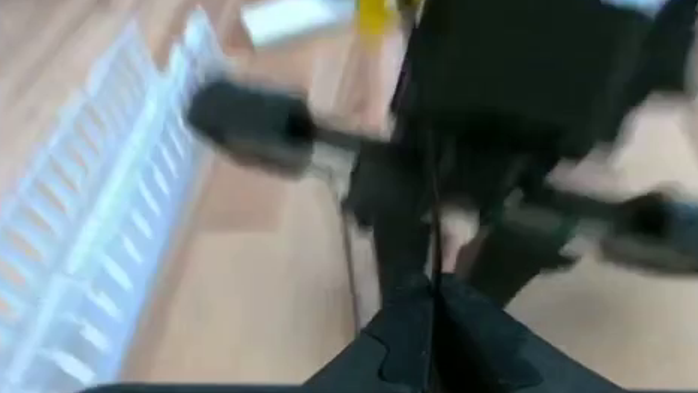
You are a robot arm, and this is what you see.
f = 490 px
[request] What's the range from the camera to the surface at (x=171, y=375)? Roughly is fine.
[reply] approximately 9 inches
[request] what depth is the surface at (x=238, y=366) at
Roughly is fine.
[reply] approximately 9 inches
[request] What's the range from the camera to the surface at (x=474, y=316)? Roughly is fine.
[reply] approximately 3 inches
[request] How far is the surface at (x=455, y=78) from where the picture was taken? Roughly is fine.
[reply] approximately 5 inches
